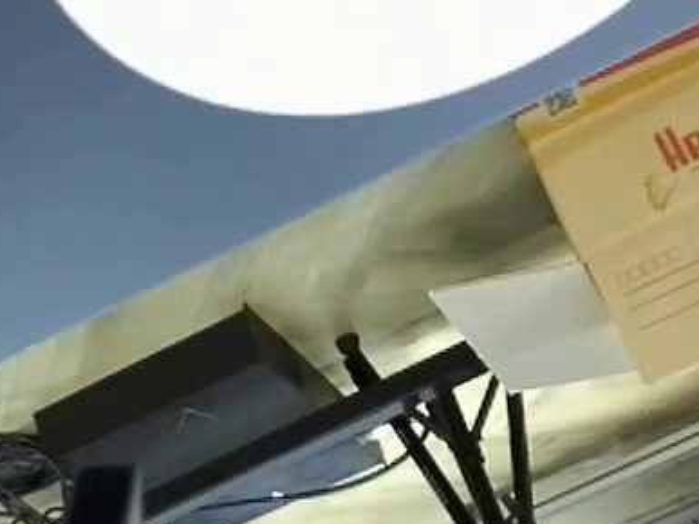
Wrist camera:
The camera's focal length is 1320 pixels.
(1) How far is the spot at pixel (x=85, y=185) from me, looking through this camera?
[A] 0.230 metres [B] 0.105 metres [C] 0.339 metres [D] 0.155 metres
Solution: [C]
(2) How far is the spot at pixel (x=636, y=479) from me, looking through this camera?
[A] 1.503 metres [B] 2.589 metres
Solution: [B]
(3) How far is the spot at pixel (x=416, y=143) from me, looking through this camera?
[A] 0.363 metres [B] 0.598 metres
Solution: [A]
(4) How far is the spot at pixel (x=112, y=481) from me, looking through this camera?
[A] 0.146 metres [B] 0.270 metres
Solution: [A]
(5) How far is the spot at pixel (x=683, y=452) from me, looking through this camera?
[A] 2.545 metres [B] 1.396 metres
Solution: [A]
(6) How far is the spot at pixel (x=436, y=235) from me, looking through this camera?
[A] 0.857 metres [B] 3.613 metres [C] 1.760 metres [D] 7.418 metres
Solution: [C]
